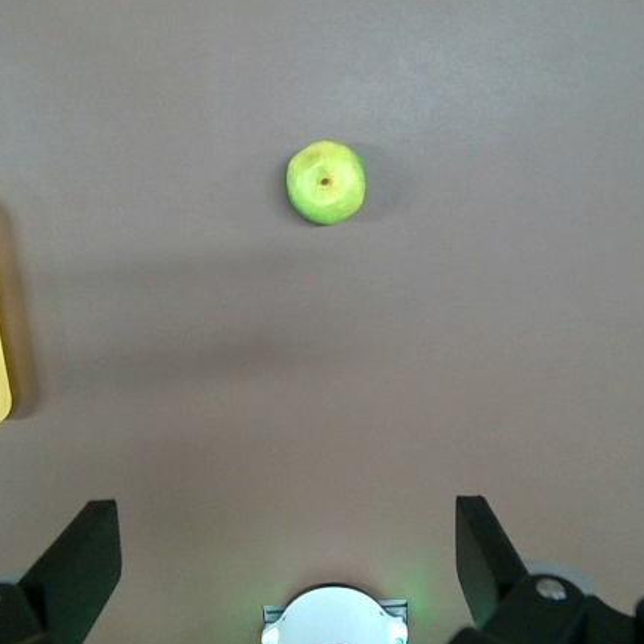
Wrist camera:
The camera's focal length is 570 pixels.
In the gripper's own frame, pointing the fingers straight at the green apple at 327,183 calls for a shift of 0.02 metres right and 0.13 metres up.
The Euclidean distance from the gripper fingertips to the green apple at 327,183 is 0.41 metres.
